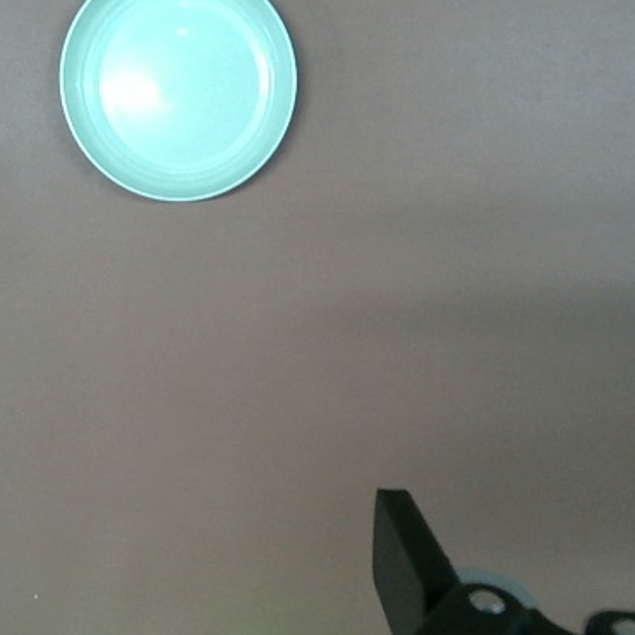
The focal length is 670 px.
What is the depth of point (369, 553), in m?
0.67
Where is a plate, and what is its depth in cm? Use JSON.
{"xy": [175, 60], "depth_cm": 57.1}
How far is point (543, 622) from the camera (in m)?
0.11
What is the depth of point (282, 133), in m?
0.56
